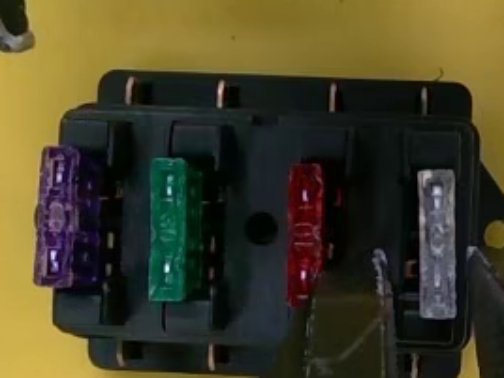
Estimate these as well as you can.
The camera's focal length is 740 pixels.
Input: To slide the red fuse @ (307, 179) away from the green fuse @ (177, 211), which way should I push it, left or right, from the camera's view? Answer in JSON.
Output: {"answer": "right"}
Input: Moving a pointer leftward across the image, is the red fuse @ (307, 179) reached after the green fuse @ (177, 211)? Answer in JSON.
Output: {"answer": "no"}
